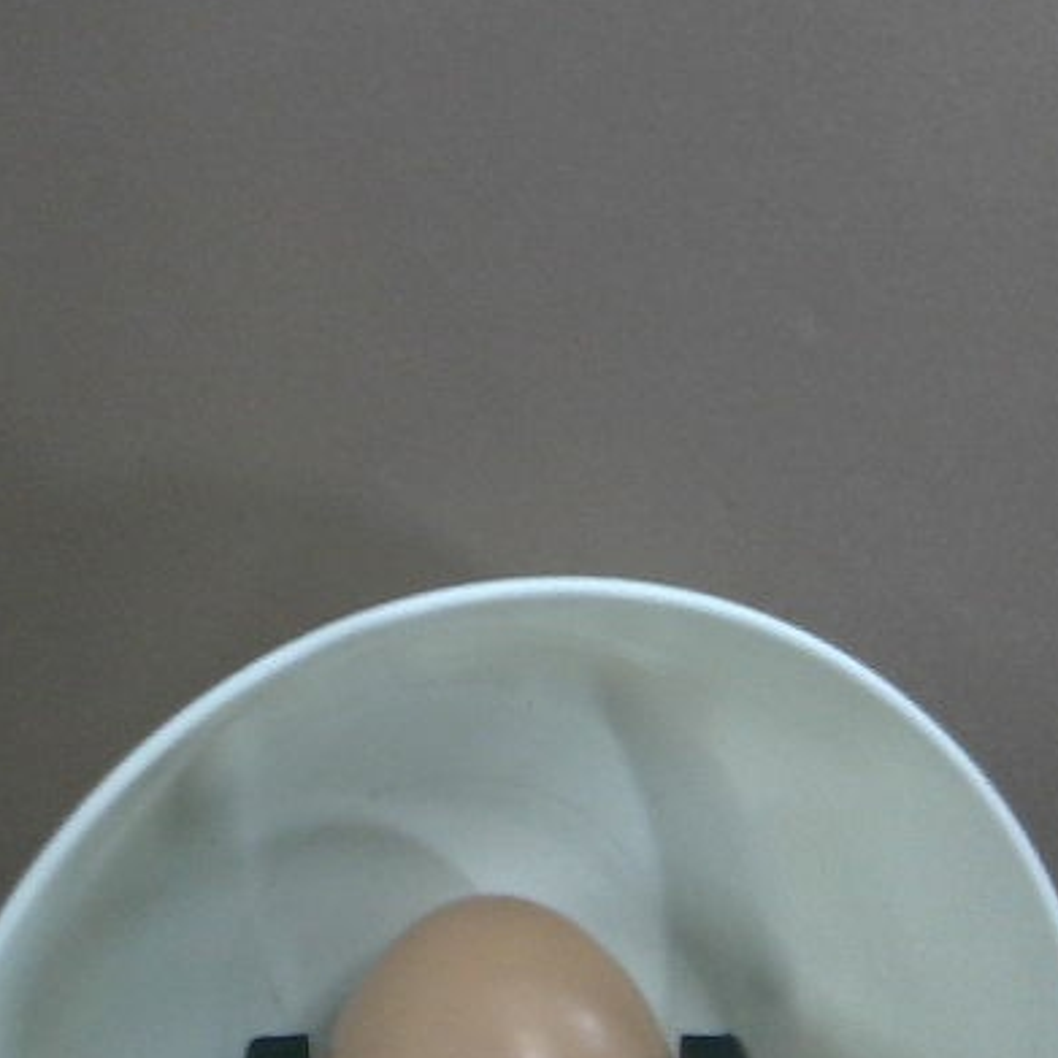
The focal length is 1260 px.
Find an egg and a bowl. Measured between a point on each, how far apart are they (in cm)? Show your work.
Egg: at (501, 994), depth ≈ 14.9 cm
Bowl: at (840, 853), depth ≈ 15.6 cm
Difference in the image plane ≈ 4.5 cm
Depth difference = 15.6 - 14.9 = 0.7 cm
Straight-line distance = √(difference in the image plane² + depth difference²) = √(4.5² + 0.7²) = 4.6 cm
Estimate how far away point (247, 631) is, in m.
0.16
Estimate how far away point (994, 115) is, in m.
0.18
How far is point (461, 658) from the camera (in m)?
0.16
